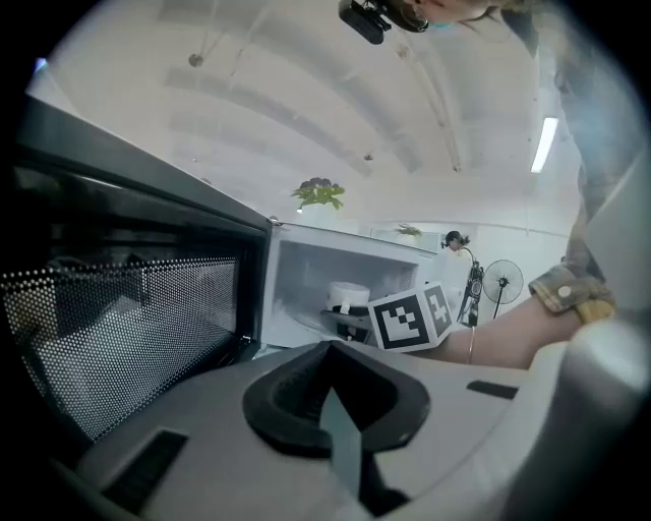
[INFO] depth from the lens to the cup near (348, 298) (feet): 1.0
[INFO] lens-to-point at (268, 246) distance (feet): 0.8
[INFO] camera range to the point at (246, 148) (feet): 10.1
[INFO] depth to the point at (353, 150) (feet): 10.2
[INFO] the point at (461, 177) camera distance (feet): 8.2
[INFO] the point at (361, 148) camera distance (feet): 9.8
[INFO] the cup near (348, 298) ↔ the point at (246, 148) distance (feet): 15.0
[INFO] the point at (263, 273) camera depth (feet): 0.8
